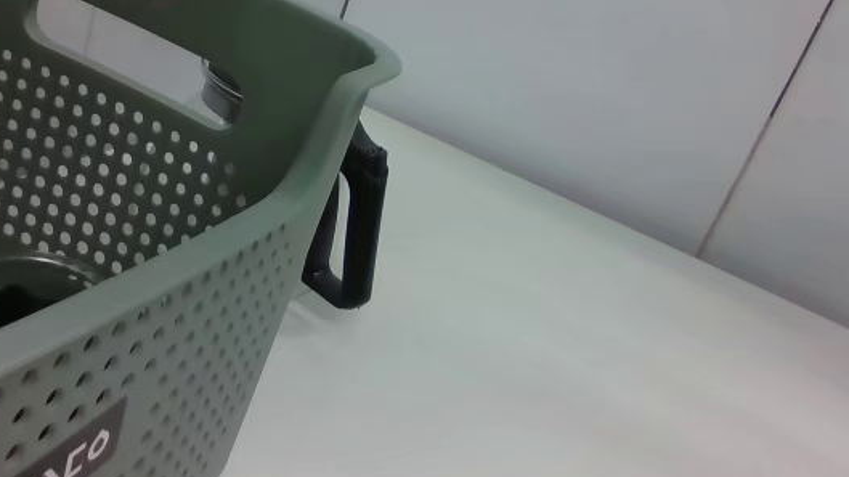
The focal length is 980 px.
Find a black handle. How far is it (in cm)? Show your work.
Location: (365, 166)
Edge pixels: (331, 304), (372, 142)
Span in the image = √((372 - 331)² + (304 - 142)²) = 167 px
Actual span ≈ 9.4 cm
Depth = focal length · actual span / span in the image = 980 · 9.4 / 167 = 55.2 cm
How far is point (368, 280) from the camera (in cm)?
53.5
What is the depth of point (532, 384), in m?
0.568
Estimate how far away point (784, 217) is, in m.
0.865
